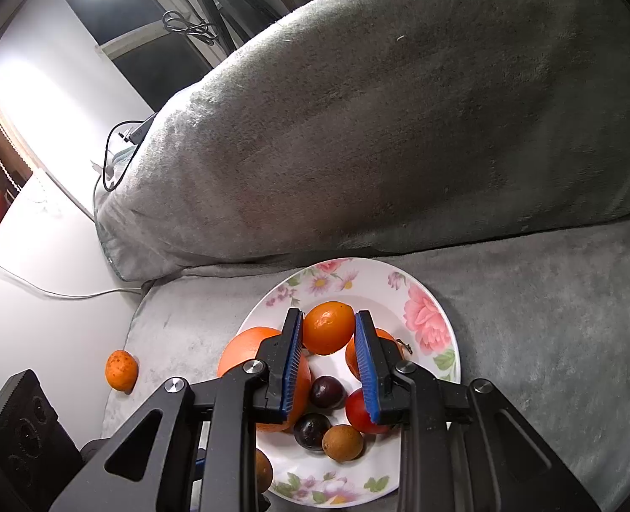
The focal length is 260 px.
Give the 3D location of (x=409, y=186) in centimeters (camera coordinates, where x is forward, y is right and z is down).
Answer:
(15.2, 6.0, -4.4)

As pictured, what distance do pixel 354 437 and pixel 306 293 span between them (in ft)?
0.394

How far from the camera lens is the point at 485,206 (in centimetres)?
14.7

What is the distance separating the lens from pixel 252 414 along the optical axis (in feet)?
0.209

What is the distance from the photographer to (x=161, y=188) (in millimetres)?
206

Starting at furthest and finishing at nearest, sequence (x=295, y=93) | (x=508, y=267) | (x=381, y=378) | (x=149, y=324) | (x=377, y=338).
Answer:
(x=149, y=324)
(x=508, y=267)
(x=295, y=93)
(x=377, y=338)
(x=381, y=378)

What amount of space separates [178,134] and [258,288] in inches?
7.12

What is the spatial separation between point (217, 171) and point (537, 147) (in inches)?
8.29

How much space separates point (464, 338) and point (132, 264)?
51.4 cm

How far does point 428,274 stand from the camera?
0.184 m

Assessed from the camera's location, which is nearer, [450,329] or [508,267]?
[450,329]

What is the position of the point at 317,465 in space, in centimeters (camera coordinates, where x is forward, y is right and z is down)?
(12.8, 0.0, 13.6)

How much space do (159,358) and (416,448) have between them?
1.282 ft

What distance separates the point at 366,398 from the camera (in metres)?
0.079

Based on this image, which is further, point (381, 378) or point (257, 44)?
point (257, 44)

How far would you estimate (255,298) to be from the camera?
276 millimetres

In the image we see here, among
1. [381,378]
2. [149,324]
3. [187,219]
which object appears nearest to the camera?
[381,378]

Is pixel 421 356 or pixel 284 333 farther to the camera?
pixel 421 356

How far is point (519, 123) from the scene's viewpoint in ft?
0.307

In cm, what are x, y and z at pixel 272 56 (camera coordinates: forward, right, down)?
(10.6, -2.4, -10.5)

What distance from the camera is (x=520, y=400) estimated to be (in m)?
0.096

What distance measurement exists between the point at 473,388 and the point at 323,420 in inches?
4.43

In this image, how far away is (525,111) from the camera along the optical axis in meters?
0.086
